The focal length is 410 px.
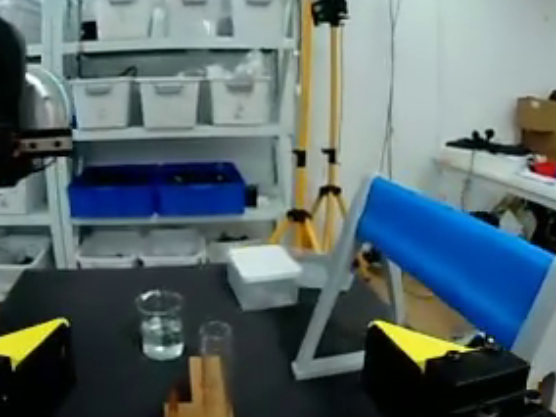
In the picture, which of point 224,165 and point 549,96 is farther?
point 549,96

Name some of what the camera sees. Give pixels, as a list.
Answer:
- beaker [161, 324]
- glass tube [216, 347]

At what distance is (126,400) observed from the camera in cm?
44.5

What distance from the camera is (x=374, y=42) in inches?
99.76

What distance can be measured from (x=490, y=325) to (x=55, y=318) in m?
0.632

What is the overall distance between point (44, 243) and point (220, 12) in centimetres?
152.4

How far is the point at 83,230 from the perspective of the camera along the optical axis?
6.996 ft

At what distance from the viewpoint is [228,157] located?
8.164 feet

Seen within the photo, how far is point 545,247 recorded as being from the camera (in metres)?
2.900

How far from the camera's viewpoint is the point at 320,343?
59.5 centimetres

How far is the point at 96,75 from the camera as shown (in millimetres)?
2075

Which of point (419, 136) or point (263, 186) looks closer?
point (263, 186)

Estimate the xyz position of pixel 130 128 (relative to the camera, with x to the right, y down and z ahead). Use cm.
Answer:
(-67.0, -36.5, 177.4)

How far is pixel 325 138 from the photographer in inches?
101.27

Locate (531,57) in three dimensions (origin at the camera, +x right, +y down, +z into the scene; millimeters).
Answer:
(2255, -1236, 2930)

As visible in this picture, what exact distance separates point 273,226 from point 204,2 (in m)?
1.350

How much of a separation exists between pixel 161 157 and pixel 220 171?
15.35 inches

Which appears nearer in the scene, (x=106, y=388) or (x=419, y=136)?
(x=106, y=388)
